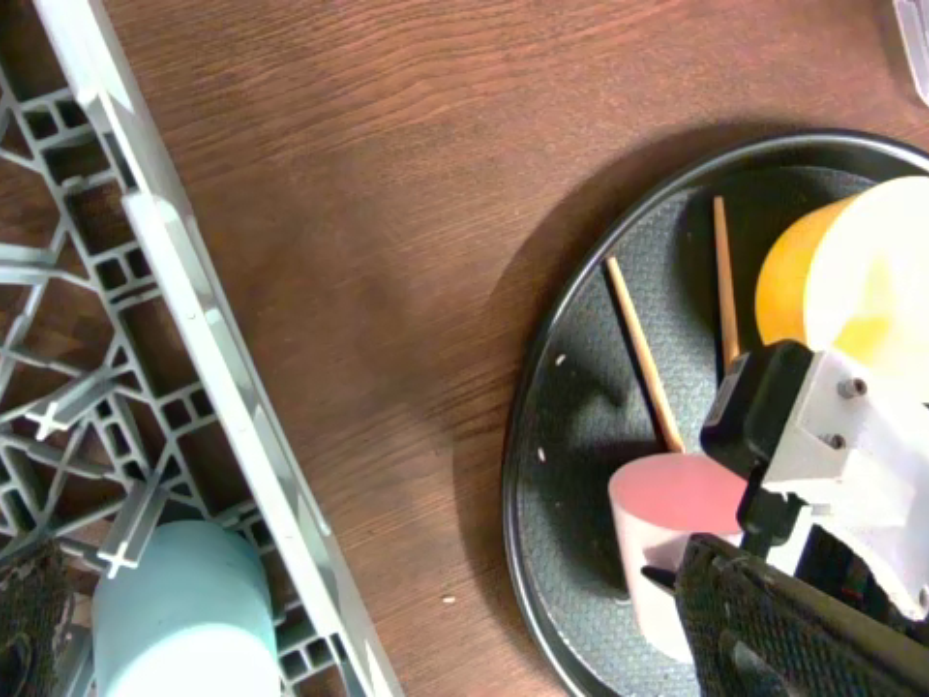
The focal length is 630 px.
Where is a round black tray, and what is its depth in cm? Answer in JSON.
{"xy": [581, 428], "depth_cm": 33.6}
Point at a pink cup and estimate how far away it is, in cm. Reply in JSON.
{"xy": [676, 494], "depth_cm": 29.1}
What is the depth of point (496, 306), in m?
0.32
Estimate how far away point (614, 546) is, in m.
0.35
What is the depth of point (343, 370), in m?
0.31
